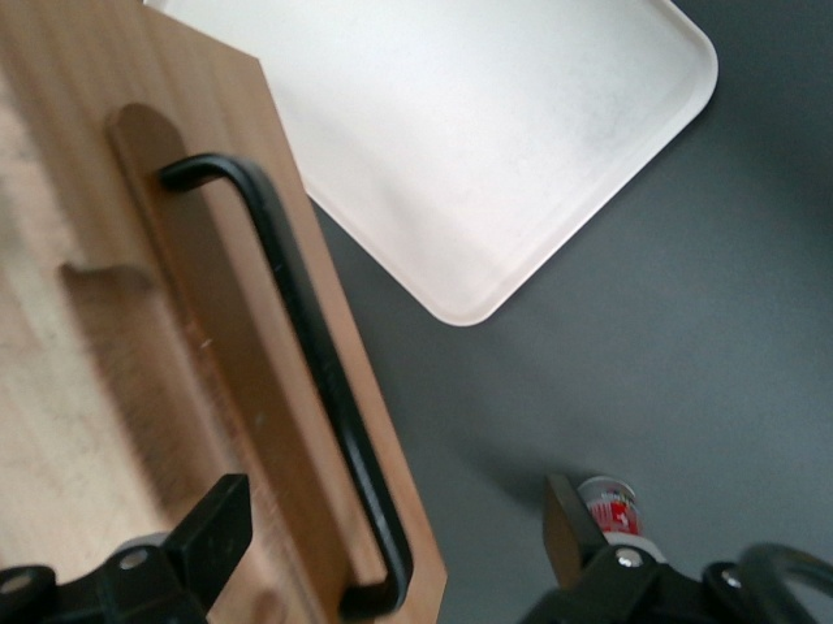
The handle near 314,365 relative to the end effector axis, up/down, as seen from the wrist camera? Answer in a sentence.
Offset is 3.6 centimetres up.

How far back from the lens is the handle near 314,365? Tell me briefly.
Around 15.5 centimetres.

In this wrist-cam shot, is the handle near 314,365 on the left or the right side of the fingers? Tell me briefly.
The handle near 314,365? left.

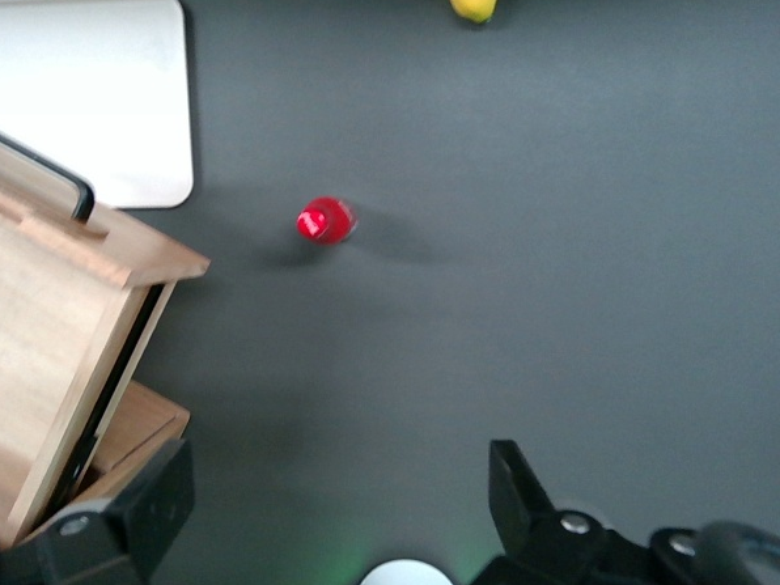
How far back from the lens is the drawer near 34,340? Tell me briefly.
Around 47.6 centimetres.

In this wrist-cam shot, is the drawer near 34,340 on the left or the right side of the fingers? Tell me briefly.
The drawer near 34,340? left.

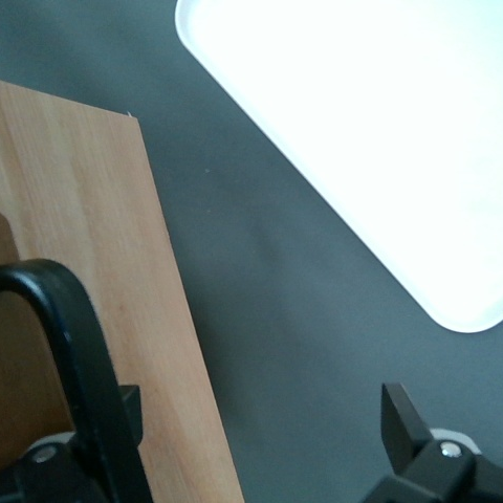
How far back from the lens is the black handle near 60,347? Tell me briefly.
Around 10.2 centimetres.

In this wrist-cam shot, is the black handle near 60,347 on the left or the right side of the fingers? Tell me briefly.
The black handle near 60,347? left.

